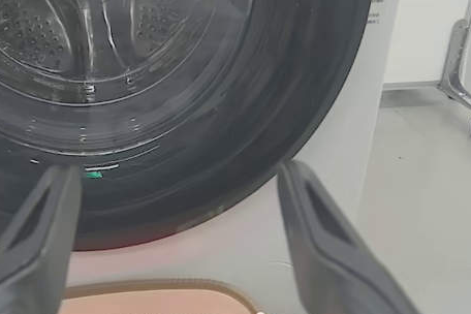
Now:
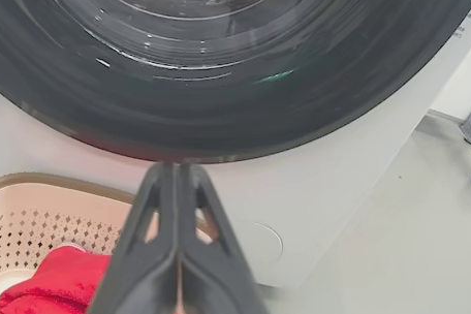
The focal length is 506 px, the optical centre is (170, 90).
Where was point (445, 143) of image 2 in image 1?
[432, 107]
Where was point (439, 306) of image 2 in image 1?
out of view
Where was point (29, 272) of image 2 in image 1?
out of view
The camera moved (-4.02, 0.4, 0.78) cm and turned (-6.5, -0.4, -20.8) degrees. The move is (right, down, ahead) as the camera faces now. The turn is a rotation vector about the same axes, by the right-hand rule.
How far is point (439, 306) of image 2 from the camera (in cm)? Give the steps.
Same point in image 1: out of view, so can't triangulate
Depth by eye ~ 72.7 cm
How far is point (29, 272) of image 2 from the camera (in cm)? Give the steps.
Same point in image 1: out of view, so can't triangulate
Depth by eye ~ 53.0 cm
